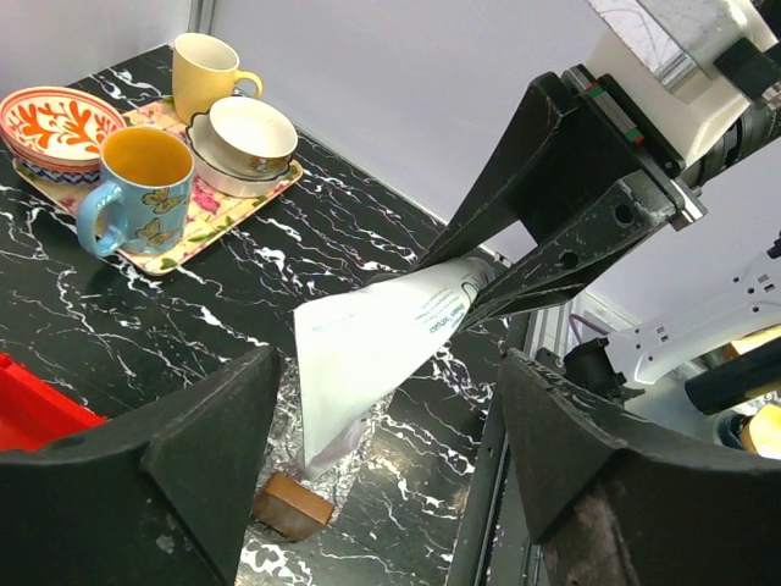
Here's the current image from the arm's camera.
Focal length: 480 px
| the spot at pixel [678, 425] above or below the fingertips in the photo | below |
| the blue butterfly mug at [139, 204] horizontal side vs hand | left |
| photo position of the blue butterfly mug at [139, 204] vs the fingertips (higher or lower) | higher |
